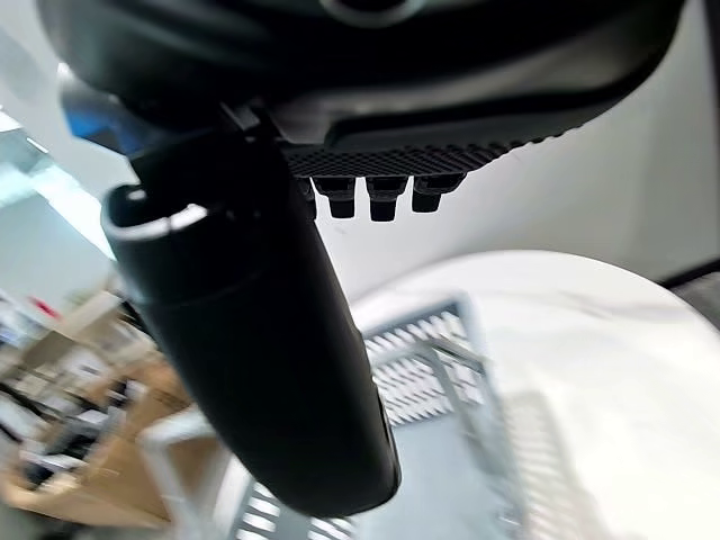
Operator: Estimate the distance from the camera to the spot at pixel 366,380.
1: 250 mm
2: 124 mm
3: 62 mm
4: 503 mm
Robot: 3
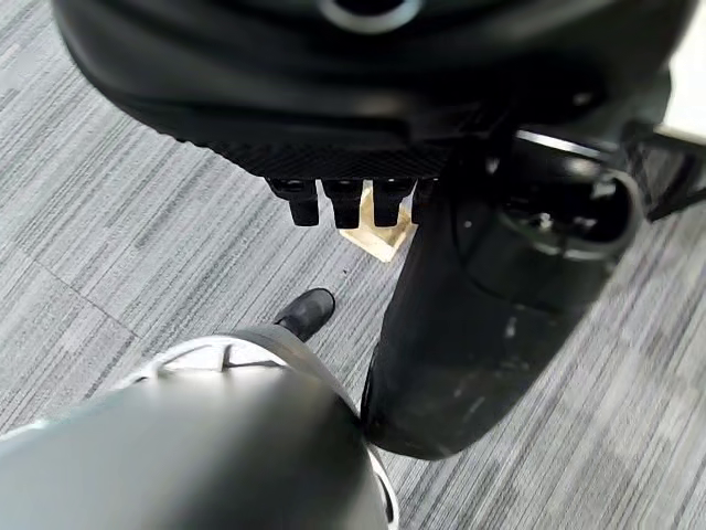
Operator: Estimate the distance from the camera to the spot at pixel 83,271.
1: 593 mm
2: 270 mm
Robot: 1
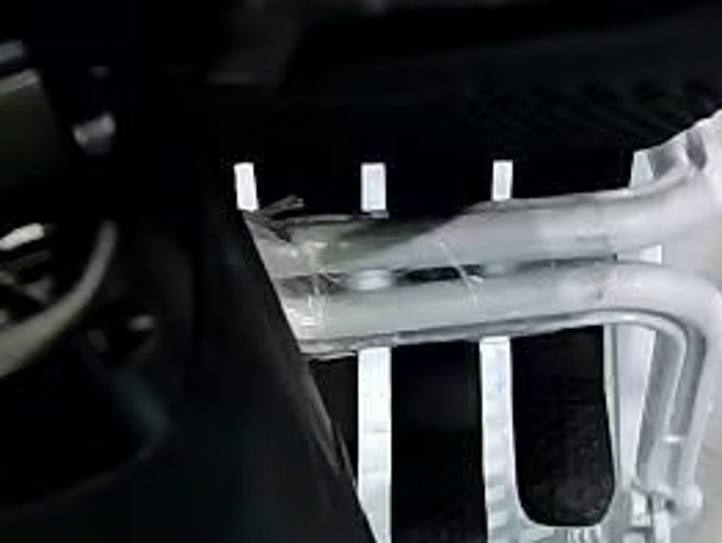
Operator: Estimate the distance from the camera to the spot at pixel 613,235.
1: 109 mm
2: 227 mm
3: 52 mm
4: 473 mm
Robot: 1
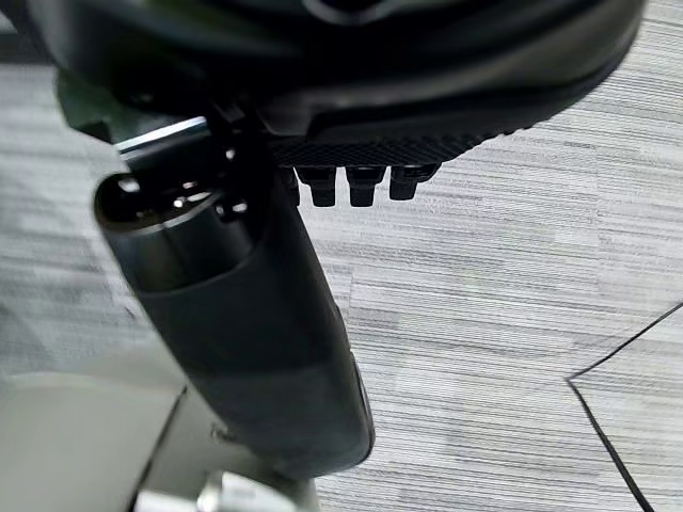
Operator: Estimate the distance from the camera to the spot at pixel 601,396.
1: 338 mm
2: 605 mm
3: 1942 mm
4: 1084 mm
Robot: 2
